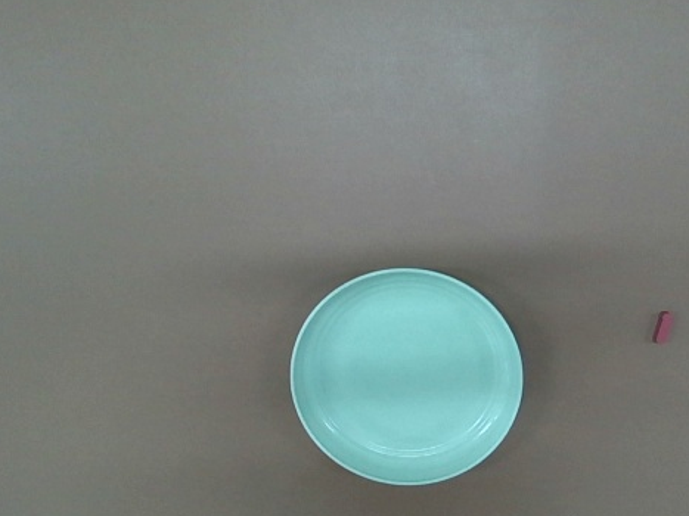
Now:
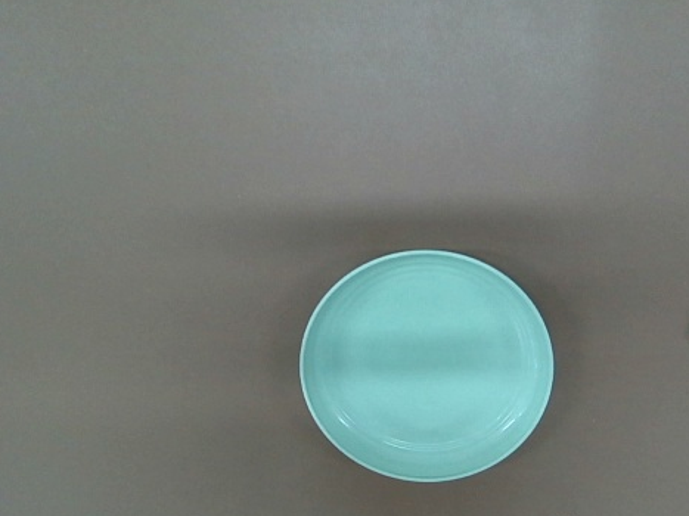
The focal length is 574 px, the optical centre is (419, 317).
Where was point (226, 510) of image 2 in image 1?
out of view
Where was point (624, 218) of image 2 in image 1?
[580, 234]
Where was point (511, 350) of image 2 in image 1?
[484, 358]
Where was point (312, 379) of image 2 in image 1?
[302, 392]
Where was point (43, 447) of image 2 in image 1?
[55, 465]
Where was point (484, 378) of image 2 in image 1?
[461, 385]
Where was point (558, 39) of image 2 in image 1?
[510, 78]
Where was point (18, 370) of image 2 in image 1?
[32, 393]
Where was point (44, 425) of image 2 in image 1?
[56, 444]
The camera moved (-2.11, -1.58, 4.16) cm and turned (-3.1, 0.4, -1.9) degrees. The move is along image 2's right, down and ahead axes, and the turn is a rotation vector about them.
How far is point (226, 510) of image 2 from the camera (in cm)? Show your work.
Same point in image 1: out of view, so can't triangulate
Depth ~ 52.3 cm
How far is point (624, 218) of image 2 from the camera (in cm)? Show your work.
Same point in image 1: (580, 234)
Lens distortion: small
With the camera's turn undone = (580, 234) rotated by (3.1, -0.4, 1.9) degrees = (580, 208)
Parallax in x = 580 - 624 = -44 px
Pixels from centre = 580 - 419 = 161 px
Depth = (focal length * move right - pixels from centre * move ahead) / parallax = (574 * (-2.11) - 161 * 4.16) / (-44) = (-1211.14 - 669.76) / (-44) = -1880.9 / (-44) = 42.7 cm
